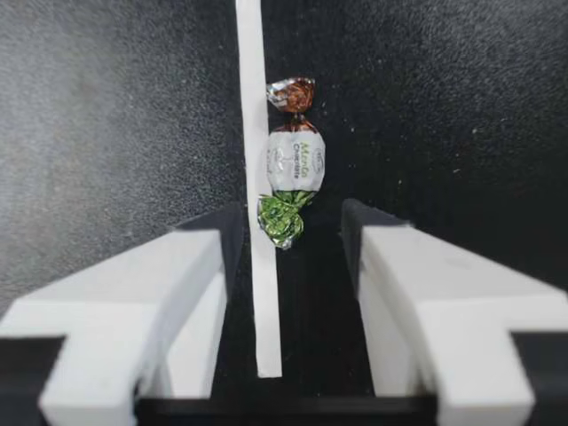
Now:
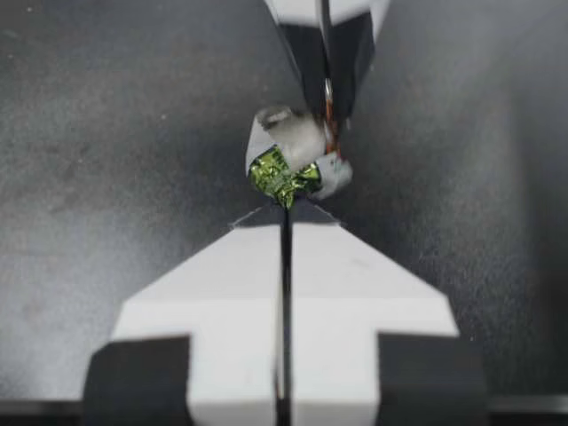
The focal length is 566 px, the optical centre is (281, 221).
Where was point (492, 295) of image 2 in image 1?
[519, 66]
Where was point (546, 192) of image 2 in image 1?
out of view
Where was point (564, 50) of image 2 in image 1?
out of view
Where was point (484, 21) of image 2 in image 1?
out of view
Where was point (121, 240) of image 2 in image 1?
out of view
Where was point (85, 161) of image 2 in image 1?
out of view
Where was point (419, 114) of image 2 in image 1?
out of view
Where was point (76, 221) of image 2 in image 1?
out of view
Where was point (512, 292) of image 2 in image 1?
[553, 60]
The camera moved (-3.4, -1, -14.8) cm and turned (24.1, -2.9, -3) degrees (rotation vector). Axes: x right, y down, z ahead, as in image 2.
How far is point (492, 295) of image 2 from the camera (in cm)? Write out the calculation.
Match in image 1: (519, 66)
Lens distortion: small
With the camera's turn undone = (519, 66) rotated by (-24.1, 2.9, 3) degrees = (550, 321)
Parallax in x = 550 − 492 = 58 px
Pixels from centre = 550 − 281 = 269 px
Depth = (focal length × move right − pixels from centre × move ahead) / parallax = (566 × (-3.4) − 269 × (-14.8)) / 58 = (-1924.4 − (-3981.2)) / 58 = 2056.8 / 58 = 35.5 cm
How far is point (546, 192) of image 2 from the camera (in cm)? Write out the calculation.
Match in image 1: out of view, so can't triangulate
Depth ≈ 38.0 cm
